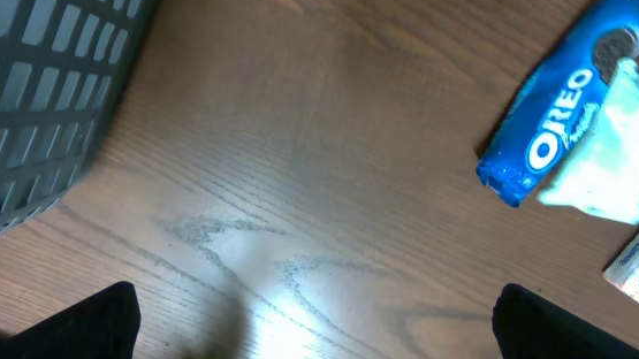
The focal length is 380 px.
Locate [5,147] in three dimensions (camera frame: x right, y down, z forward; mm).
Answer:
(-167, -17, 194)

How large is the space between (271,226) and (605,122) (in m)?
0.290

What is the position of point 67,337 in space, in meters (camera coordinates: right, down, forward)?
(-0.050, 0.031, 0.073)

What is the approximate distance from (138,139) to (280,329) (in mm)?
218

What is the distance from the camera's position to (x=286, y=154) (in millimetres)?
330

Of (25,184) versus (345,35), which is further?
(345,35)

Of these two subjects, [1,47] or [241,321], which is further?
[241,321]

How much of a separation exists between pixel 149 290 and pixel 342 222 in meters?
0.192

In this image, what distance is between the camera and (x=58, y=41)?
19.5 cm

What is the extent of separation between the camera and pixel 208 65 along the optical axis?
31.7 cm

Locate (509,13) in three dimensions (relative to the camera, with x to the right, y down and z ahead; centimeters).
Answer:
(16.1, -14.1, 31.4)

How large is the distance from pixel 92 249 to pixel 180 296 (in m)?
0.091

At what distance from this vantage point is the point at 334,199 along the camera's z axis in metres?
0.337

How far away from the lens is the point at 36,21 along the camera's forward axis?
0.566 feet

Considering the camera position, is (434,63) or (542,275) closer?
(434,63)

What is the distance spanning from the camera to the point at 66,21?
0.634ft

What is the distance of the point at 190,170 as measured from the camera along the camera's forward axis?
331mm

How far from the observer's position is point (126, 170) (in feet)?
1.084

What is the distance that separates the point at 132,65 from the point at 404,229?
28.0 cm

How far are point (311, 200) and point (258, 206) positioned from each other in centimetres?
4.8

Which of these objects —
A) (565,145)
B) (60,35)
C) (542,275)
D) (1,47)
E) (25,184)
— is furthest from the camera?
(542,275)

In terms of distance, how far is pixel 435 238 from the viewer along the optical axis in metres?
0.344

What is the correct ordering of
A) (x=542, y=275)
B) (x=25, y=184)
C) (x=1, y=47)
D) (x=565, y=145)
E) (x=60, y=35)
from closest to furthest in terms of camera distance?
(x=1, y=47), (x=60, y=35), (x=25, y=184), (x=565, y=145), (x=542, y=275)
